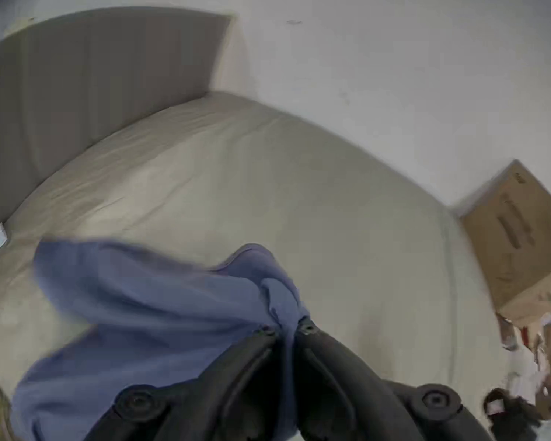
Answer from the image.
**Question:** Is the distance from the camera to the surface at (332, 320) greater than the distance to the surface at (264, 63)? (Y/N)
**Answer:** N

**Question:** How far is the surface at (373, 69) from where the picture was taken? Report lengths in centimeters.
**Answer:** 63.3

**Question:** Pick the farther one: the surface at (316, 157) or the surface at (401, 374).
**Answer:** surface at (316, 157)

